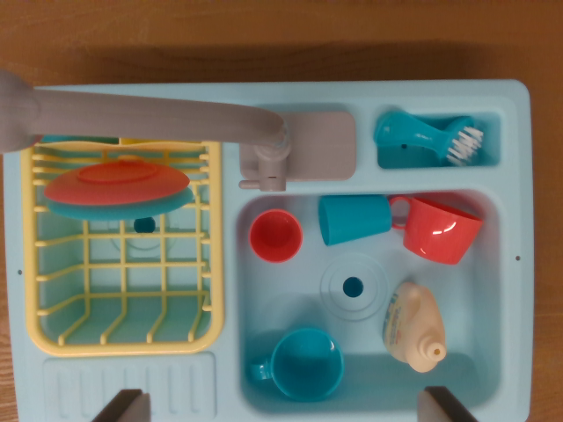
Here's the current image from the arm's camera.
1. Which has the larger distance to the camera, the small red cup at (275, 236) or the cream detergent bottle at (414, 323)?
small red cup
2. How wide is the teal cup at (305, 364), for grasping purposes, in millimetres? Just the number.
58
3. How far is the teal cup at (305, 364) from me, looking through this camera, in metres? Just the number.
0.458
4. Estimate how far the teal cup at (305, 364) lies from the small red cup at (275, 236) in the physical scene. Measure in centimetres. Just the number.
11.1
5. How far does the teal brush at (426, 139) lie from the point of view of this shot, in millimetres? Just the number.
407
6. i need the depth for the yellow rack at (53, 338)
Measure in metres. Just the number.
0.390
